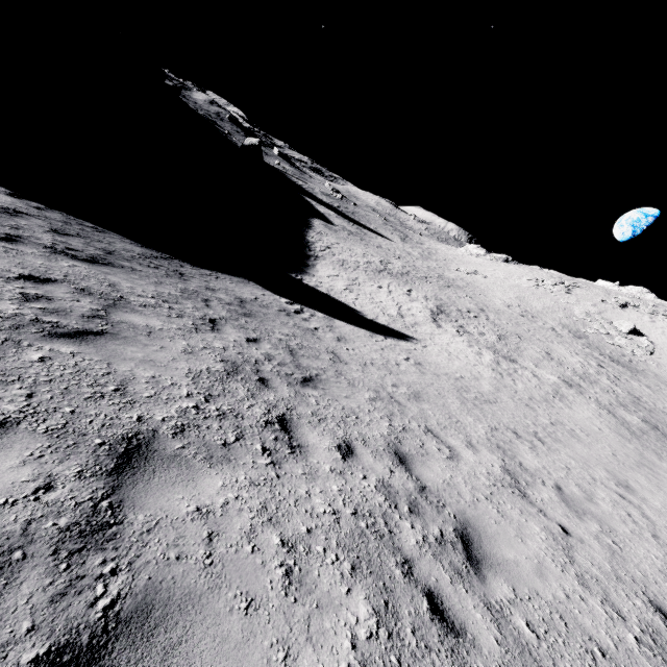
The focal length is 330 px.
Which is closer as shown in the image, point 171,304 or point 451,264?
point 171,304

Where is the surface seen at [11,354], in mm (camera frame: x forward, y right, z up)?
(3561, -3433, -228)

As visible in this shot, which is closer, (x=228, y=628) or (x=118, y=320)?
(x=228, y=628)

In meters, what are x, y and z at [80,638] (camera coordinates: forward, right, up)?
(1.74, -1.32, -1.59)

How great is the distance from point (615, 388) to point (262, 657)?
2700cm

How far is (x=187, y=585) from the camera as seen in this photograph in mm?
2230

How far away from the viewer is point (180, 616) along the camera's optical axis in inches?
80.4

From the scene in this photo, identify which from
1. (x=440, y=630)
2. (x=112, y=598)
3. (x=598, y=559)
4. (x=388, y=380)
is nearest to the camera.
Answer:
(x=112, y=598)

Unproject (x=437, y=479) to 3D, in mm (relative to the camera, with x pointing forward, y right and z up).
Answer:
(5504, 1711, -2417)

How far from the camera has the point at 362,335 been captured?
50.8ft

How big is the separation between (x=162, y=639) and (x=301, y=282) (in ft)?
63.7

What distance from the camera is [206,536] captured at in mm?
2645

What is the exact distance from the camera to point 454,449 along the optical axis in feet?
23.8

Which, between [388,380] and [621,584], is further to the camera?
[388,380]

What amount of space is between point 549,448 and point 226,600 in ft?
34.5

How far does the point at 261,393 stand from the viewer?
5.66 metres

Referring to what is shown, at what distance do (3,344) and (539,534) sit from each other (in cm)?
760

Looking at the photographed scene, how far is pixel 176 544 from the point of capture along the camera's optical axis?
2467 millimetres

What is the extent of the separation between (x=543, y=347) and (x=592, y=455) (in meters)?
17.6

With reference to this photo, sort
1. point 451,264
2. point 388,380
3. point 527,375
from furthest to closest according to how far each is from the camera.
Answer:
1. point 451,264
2. point 527,375
3. point 388,380

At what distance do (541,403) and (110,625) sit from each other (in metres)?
16.7

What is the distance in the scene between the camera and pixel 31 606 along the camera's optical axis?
5.83ft

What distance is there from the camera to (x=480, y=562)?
12.9ft
